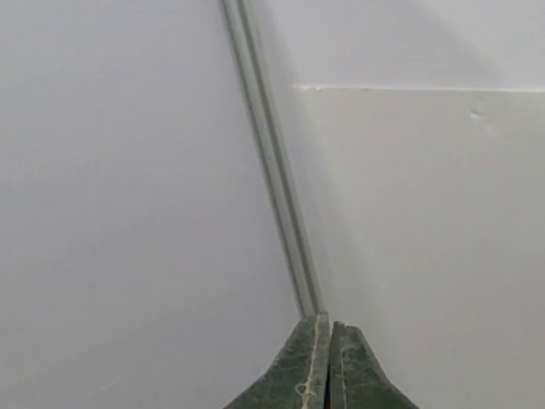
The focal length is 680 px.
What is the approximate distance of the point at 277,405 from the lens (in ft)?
0.309

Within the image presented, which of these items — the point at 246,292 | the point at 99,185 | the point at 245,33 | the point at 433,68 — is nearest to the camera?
the point at 433,68

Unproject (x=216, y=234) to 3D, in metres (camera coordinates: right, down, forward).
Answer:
(-0.071, 0.041, 0.911)

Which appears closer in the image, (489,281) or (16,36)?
(489,281)

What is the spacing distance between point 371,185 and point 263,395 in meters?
0.703

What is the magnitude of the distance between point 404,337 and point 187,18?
1.562 ft

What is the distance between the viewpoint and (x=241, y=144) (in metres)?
0.914

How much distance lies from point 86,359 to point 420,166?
1.531 feet

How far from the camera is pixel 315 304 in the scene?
0.987m

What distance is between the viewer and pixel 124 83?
82.6cm

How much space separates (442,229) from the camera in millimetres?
710

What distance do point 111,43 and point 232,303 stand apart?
0.366 m

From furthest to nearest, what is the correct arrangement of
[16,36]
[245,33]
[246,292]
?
1. [246,292]
2. [245,33]
3. [16,36]

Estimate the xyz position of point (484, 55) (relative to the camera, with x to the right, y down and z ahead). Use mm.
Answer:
(186, -130, 588)

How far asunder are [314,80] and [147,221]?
10.53 inches

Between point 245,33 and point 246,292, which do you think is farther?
point 246,292

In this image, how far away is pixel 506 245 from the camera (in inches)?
25.04

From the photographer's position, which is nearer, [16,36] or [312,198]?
[16,36]

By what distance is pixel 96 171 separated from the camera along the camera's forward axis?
0.821 m

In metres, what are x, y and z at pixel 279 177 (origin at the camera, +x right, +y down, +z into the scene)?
(0.012, -0.035, 0.934)

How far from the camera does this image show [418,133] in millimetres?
694

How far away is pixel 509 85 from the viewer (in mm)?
575

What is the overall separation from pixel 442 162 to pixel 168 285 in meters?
0.398
